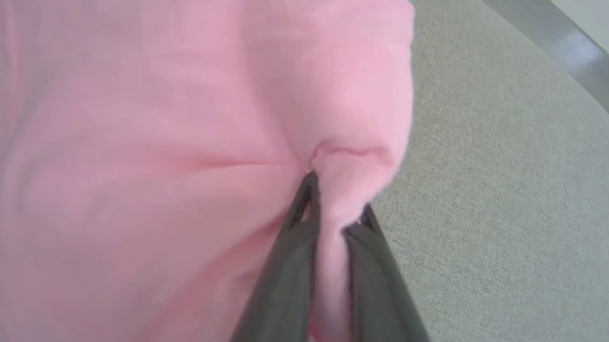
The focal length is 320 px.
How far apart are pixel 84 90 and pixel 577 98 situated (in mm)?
415

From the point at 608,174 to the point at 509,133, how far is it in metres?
0.154

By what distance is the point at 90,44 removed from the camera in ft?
0.402

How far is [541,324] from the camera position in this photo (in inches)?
8.82

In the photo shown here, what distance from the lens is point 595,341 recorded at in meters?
0.245

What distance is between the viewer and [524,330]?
21.7 cm

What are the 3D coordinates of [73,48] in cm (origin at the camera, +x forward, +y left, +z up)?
(12.3, 9.0, 4.8)

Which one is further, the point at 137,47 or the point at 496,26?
the point at 496,26

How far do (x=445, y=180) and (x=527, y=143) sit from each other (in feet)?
0.341

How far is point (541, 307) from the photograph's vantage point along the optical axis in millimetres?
227

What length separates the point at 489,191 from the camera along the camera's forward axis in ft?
0.739

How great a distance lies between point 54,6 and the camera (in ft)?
0.412

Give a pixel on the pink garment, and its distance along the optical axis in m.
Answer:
(163, 114), 0.121 m

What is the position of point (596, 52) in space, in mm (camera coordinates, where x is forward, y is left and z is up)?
(895, -899, 365)

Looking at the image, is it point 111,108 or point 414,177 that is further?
point 414,177

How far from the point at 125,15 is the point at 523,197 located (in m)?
0.279

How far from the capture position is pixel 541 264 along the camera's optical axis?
0.768ft

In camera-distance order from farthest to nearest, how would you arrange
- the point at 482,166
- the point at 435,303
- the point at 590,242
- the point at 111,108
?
the point at 590,242 > the point at 482,166 > the point at 435,303 > the point at 111,108
